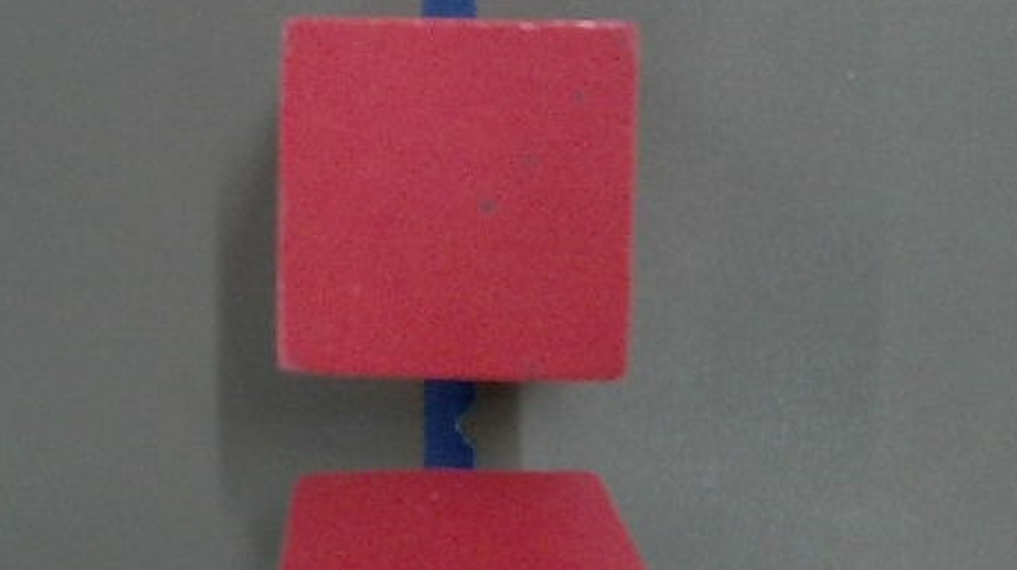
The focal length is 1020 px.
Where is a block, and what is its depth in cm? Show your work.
Pixel: (462, 151)
Opposite edges: (453, 377), (460, 20)
Span in pixels = sqrt((460 - 453)^2 + (377 - 20)^2) = 357 px
Real span ≈ 5.1 cm
Depth = focal length * real span / span in pixels = 1020 * 5.1 / 357 = 14.6 cm
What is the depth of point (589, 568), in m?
0.14
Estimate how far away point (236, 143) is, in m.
0.19
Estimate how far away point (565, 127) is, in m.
0.14
